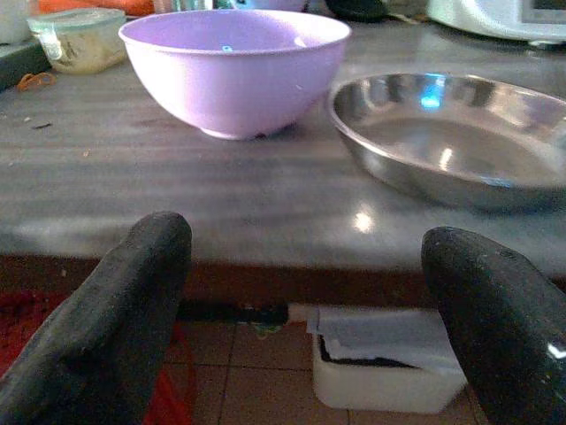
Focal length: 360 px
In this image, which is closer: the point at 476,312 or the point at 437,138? the point at 476,312
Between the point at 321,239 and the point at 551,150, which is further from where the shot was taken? the point at 551,150
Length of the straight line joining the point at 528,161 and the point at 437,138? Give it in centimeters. about 5.5 centimetres
